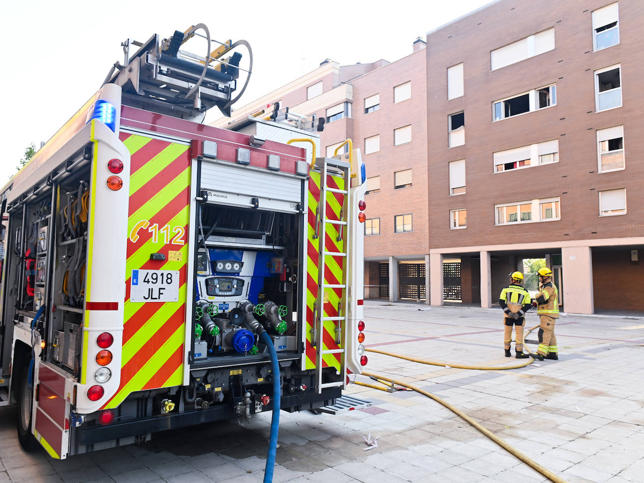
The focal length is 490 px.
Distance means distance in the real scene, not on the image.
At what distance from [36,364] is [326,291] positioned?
2.64 meters

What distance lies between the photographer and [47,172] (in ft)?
14.3

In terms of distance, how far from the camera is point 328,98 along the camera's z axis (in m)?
37.7

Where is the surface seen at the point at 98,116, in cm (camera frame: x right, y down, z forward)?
(-160, -89, 348)

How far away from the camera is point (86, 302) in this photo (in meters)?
3.33

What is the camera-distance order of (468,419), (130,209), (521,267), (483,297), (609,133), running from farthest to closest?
(521,267), (483,297), (609,133), (468,419), (130,209)

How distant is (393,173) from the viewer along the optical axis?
33.2m

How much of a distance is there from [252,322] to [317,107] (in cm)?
3617

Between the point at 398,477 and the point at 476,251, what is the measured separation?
24.6 m

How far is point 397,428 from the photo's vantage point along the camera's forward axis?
17.7 feet

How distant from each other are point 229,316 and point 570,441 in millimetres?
3636

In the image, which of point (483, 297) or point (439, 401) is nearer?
point (439, 401)

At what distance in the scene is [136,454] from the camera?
14.5 ft

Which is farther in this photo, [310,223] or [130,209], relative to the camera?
[310,223]

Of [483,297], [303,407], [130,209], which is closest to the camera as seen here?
[130,209]

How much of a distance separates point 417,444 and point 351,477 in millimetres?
1115

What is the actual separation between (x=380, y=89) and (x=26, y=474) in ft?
110

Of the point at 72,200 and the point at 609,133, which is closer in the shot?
the point at 72,200

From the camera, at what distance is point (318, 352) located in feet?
15.4

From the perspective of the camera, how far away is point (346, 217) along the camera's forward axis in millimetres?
4992

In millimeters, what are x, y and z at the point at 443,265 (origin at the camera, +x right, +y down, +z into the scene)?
(7725, 1528, 31587)

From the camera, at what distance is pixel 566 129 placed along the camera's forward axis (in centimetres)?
2396

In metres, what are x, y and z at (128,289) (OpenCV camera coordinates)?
(-1.42, 0.35, 3.59)
